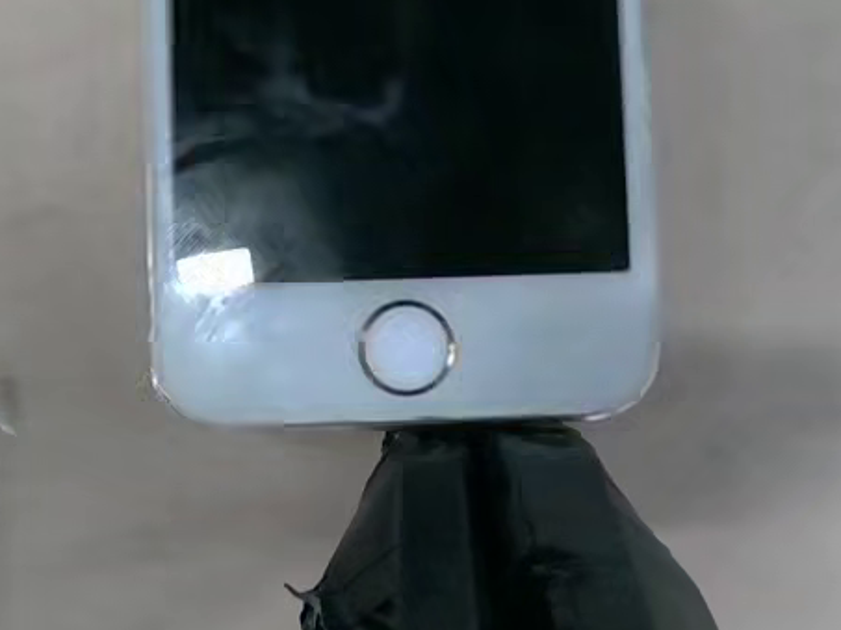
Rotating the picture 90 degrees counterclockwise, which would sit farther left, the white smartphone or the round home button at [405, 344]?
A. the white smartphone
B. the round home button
A. the white smartphone
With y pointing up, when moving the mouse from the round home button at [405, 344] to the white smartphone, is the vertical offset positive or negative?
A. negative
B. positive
B. positive
